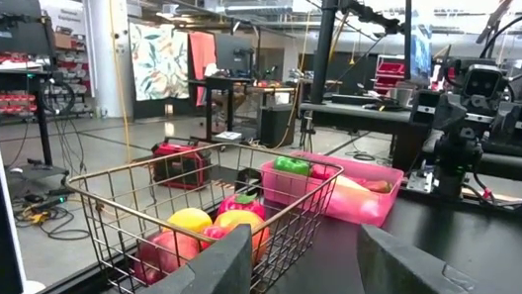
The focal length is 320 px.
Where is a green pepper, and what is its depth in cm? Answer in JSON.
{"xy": [297, 166], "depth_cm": 63.3}
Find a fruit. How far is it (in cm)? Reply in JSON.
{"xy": [239, 202], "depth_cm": 46.5}
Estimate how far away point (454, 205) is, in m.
0.682
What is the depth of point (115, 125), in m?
5.362
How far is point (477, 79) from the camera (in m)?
0.520
